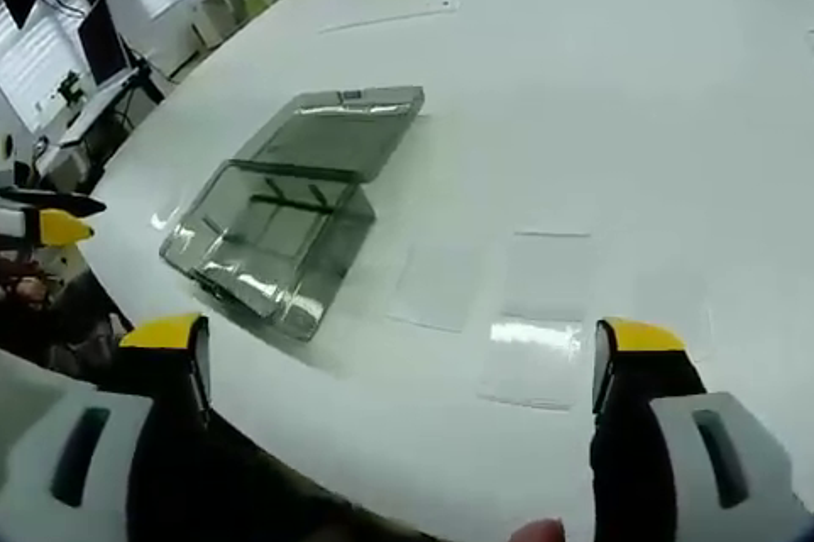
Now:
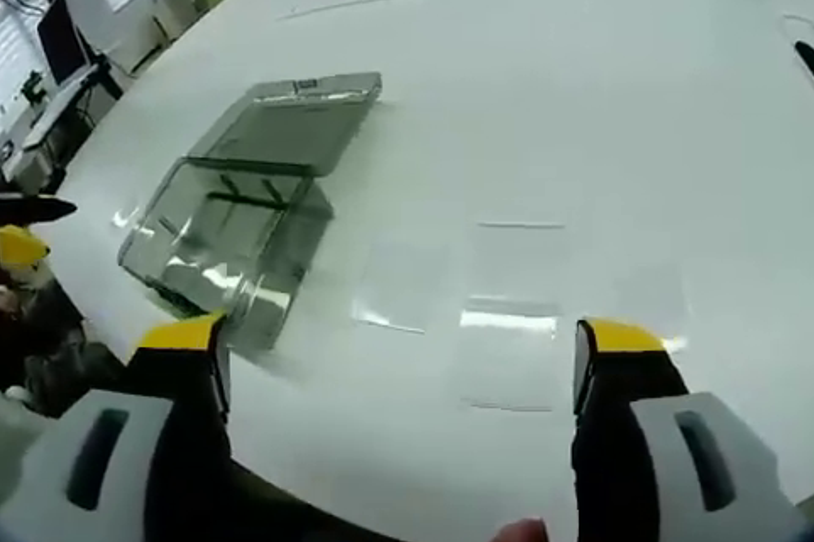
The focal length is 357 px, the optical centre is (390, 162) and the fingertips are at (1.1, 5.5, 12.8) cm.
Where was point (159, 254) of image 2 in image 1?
[202, 253]
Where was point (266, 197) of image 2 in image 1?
[311, 200]
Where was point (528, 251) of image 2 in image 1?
[558, 258]
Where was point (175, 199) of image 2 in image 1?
[219, 199]
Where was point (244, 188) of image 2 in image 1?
[289, 192]
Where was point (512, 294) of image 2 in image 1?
[542, 298]
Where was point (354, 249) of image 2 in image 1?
[394, 252]
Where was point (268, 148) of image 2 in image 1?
[313, 154]
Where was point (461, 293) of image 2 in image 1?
[494, 297]
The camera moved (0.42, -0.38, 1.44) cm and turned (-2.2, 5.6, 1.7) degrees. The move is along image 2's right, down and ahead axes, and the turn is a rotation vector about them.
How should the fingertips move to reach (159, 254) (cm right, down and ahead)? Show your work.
In image 1: (202, 253)
Lens distortion: too large to triangulate
Depth ≈ 26.6 cm
Right of the camera ≈ -20.9 cm
Down from the camera ≈ 8.4 cm
Offset = (right, down, depth) − fingertips = (-20.9, 8.4, 26.6) − (1.1, 5.5, 12.8) = (-22.0, 2.9, 13.8) cm
If I closed now, would that point be between the fingertips? no
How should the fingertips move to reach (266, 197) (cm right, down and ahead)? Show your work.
In image 1: (311, 200)
Lens distortion: small
Corrected for the turn = (311, 200) rotated by (2.2, -5.6, -1.7) degrees = (275, 190)
Parallax in x = 275 − 266 = 9 px, too small to triangulate
Depth ≈ 27.6 cm
Right of the camera ≈ -10.0 cm
Down from the camera ≈ 2.8 cm
Offset = (right, down, depth) − fingertips = (-10.0, 2.8, 27.6) − (1.1, 5.5, 12.8) = (-11.1, -2.7, 14.8) cm
If I closed now, would that point be between the fingertips? no
